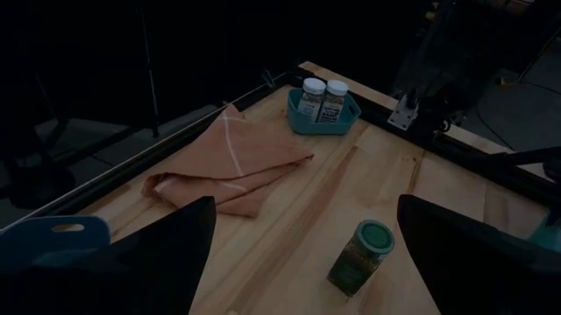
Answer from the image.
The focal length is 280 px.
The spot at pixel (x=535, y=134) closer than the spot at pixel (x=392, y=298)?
no
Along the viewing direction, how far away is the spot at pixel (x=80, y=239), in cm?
approx. 34.3 cm
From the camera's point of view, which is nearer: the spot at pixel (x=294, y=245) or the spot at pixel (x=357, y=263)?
the spot at pixel (x=357, y=263)
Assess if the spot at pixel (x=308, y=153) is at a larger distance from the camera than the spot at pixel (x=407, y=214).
yes
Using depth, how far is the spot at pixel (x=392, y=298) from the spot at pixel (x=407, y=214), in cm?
approx. 35.0 cm
